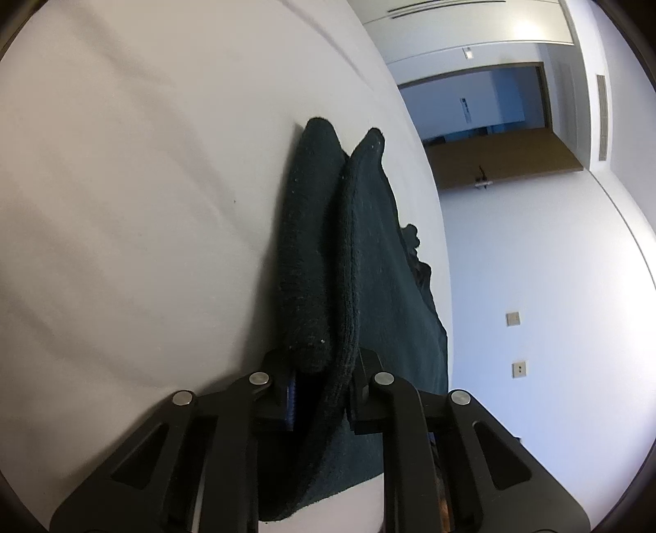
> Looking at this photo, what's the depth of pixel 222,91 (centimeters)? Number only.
11.2
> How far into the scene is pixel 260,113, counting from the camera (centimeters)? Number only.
13.9
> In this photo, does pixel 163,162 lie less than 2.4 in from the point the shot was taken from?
no
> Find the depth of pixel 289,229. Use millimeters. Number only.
119
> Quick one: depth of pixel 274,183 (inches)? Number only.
5.7
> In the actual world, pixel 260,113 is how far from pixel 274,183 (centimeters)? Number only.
5.0
